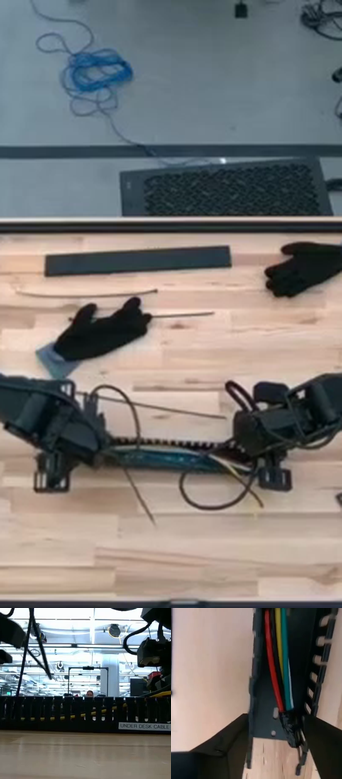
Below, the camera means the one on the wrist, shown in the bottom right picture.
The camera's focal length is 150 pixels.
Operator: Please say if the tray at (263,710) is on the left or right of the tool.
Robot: Left.
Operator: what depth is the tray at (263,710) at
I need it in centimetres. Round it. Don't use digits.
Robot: Fifteen centimetres.
